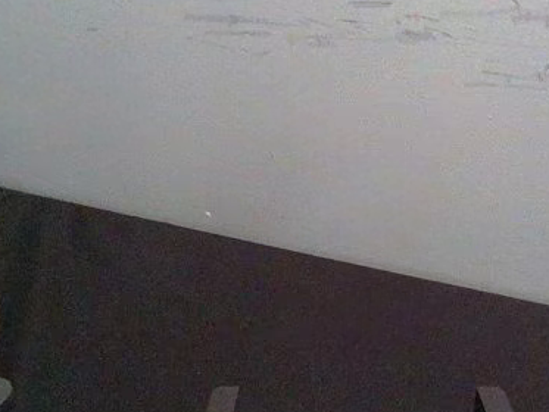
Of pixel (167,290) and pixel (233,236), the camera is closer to pixel (167,290).
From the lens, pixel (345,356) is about 13in away.
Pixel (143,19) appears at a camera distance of 16in.
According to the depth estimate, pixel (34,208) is 19in from the camera.
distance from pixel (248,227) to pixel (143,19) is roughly 6in
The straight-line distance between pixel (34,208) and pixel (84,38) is 6in.
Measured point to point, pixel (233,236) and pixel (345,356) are 6in apart.
